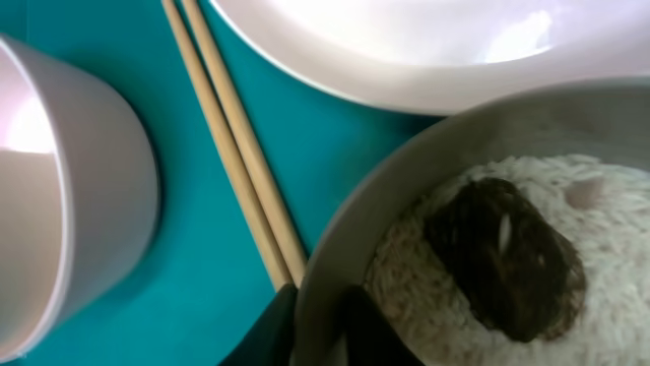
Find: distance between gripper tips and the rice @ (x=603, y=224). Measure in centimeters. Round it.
9 cm.

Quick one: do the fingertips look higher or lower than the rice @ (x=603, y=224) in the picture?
Lower.

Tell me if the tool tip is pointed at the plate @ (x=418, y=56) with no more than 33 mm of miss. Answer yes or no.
No.

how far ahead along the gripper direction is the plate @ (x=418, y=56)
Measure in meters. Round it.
0.04 m.

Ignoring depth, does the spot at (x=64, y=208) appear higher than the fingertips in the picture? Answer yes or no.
Yes.

